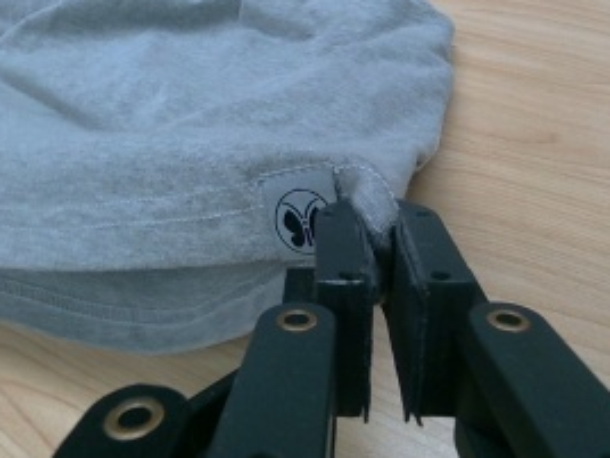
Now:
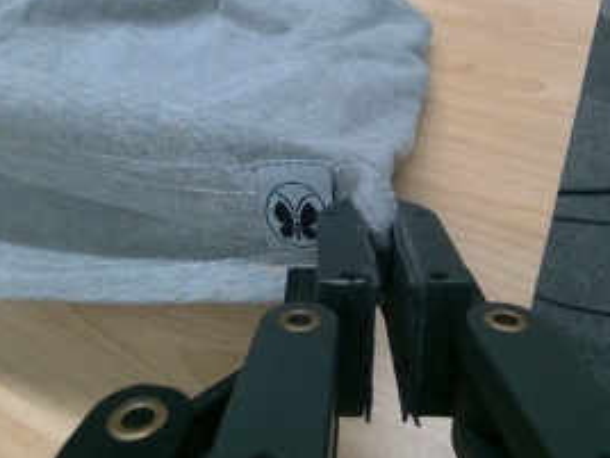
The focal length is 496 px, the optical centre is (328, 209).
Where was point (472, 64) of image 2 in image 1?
[556, 136]
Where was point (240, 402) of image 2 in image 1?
on the gripper
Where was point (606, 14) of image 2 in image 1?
out of view
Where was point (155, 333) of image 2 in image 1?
out of view
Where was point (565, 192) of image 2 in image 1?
out of view
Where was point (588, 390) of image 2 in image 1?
on the gripper
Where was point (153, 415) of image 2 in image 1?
on the gripper
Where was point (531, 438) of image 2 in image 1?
on the gripper
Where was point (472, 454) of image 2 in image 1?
on the gripper
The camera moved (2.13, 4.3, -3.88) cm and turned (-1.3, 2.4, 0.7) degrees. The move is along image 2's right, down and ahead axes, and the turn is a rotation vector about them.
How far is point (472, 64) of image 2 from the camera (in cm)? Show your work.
In image 1: (556, 136)
Lens distortion: small
Corrected for the turn = (556, 136) rotated by (1.3, -2.4, -0.7) degrees = (531, 123)
Shift in x = 531 - 472 = 59 px
Pixels from centre = 531 - 328 = 203 px
Depth = (focal length · move right - pixels from centre · move ahead) / shift = (496 · 2.13 - 203 · (-3.88)) / 59 = (1056.48 - (-787.64)) / 59 = 1844.12 / 59 = 31.3 cm
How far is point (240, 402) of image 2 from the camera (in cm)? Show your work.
In image 1: it moves with the camera, so can't triangulate
Depth by eye ≈ 5.6 cm
